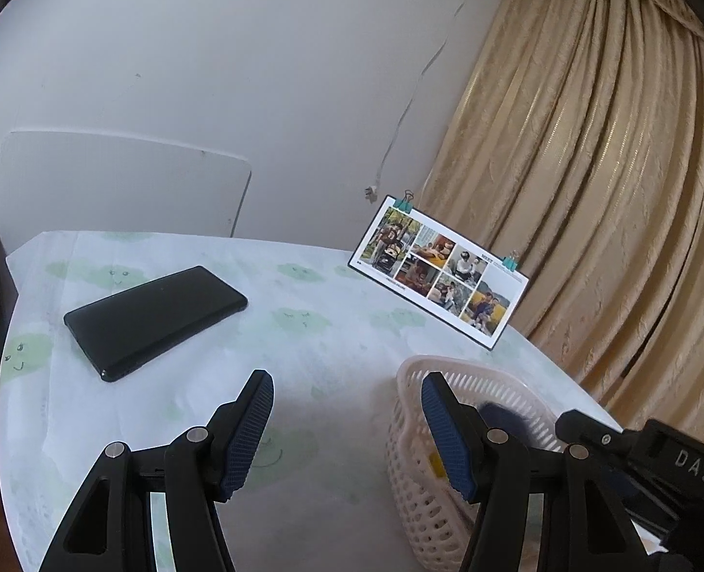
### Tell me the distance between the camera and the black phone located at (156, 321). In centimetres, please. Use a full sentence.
Along the camera's viewing axis, the black phone located at (156, 321) is 19.5 cm out.

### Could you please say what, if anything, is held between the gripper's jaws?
Nothing; the jaws look empty

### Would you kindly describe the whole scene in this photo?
A surface covered with a white cloth with smiling green shapes holds a black phone, a card of printed photos with teal binder clips, and a pale perforated basket with a few items inside. Behind it are a plain light wall and a long beige curtain on the right. Black gripper jaws are visible along the bottom of the view.

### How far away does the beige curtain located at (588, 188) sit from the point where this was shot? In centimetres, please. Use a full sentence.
The estimated depth of the beige curtain located at (588, 188) from the camera is 70.0 cm.

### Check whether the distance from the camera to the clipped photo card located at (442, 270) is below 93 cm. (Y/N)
Y

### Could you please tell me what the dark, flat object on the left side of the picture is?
A black phone

